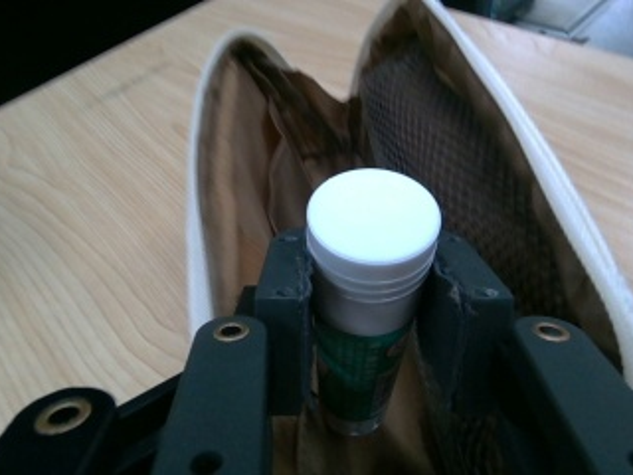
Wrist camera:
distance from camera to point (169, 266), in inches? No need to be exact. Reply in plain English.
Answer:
Measured from the camera, point (169, 266) is 10 inches away.
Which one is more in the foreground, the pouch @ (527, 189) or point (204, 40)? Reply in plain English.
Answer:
For the pouch @ (527, 189) versus point (204, 40), closer to the camera is the pouch @ (527, 189).
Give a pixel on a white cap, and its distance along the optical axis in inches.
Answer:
(370, 242), 3 inches
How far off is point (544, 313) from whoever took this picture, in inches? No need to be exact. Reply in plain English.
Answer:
Point (544, 313) appears at a camera distance of 4 inches.
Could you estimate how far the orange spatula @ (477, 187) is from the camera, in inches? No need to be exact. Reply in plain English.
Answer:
I don't see the orange spatula anywhere in the frame.
